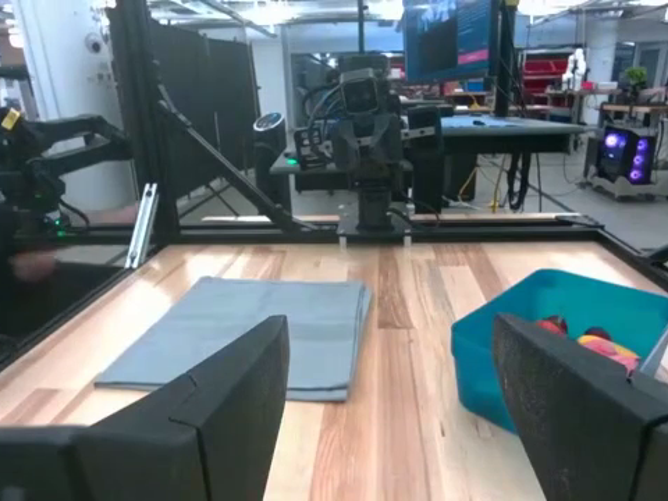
Question: Find the depth of the surface at (21, 142). In cm, please. Round it. Number only.
Answer: 74

Question: Is the surface at (73, 95) nearer to the camera than the surface at (597, 240), or the other way round?
Answer: surface at (597, 240)

Question: What distance is there between the surface at (21, 142) and the surface at (597, 240) (cm)? Round it. Number only.
Answer: 95

Question: Identify the one closer to the camera: the surface at (178, 273) or the surface at (43, 100).
Answer: surface at (178, 273)

Question: How far are the surface at (73, 95) and the surface at (178, 273) from each other (cm)? Round it. Number only.
Answer: 372

Question: What's the camera's distance to the surface at (128, 234) (cm)? Round it. Number only.
Answer: 81

